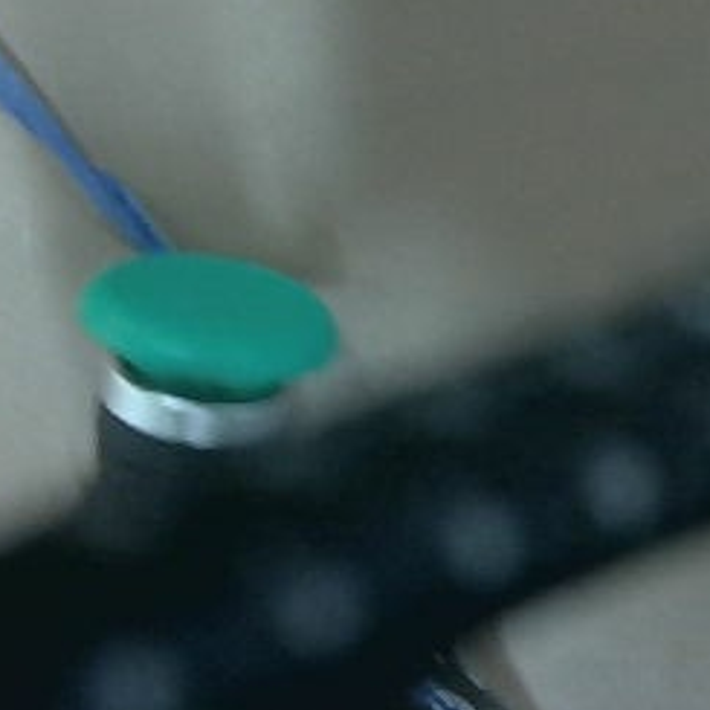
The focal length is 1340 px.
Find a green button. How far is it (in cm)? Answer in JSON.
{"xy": [210, 326], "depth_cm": 19.3}
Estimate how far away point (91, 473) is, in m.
0.22
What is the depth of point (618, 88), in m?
0.21
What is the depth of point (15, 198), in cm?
21.6
